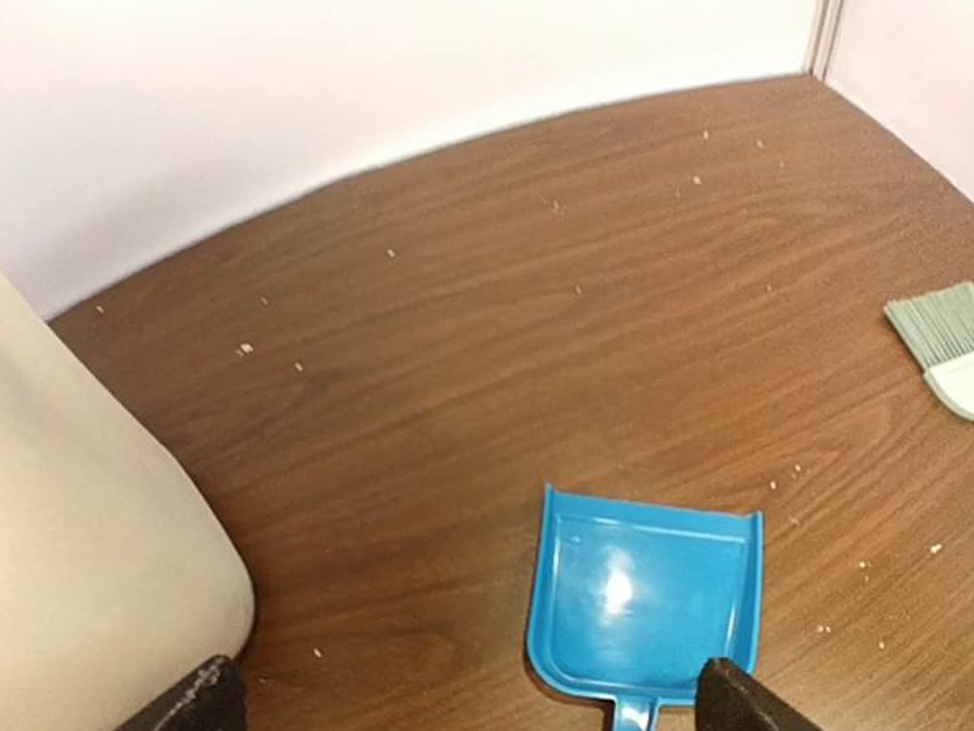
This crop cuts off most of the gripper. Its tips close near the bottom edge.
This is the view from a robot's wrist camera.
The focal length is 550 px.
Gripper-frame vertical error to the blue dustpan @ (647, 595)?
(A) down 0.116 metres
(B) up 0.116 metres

A

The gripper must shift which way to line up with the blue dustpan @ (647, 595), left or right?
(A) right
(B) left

A

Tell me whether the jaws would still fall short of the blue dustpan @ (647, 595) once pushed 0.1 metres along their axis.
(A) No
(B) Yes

B

